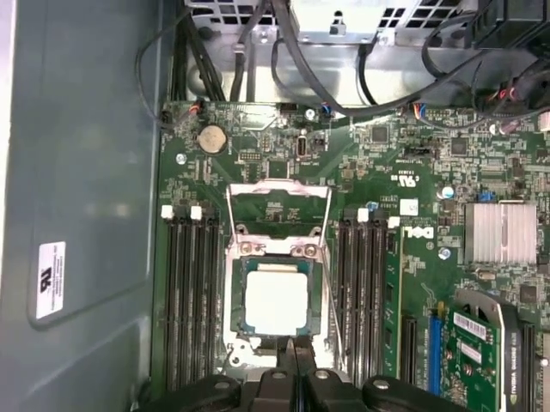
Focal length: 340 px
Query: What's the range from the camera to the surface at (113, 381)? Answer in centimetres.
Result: 20.4 centimetres
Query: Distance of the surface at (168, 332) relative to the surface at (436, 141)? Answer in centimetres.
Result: 24.0 centimetres
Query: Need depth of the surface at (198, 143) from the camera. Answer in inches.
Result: 9.9 inches
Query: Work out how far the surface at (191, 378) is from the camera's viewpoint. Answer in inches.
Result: 9.6 inches
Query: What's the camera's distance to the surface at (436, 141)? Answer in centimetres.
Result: 24.9 centimetres
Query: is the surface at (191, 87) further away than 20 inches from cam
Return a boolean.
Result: false
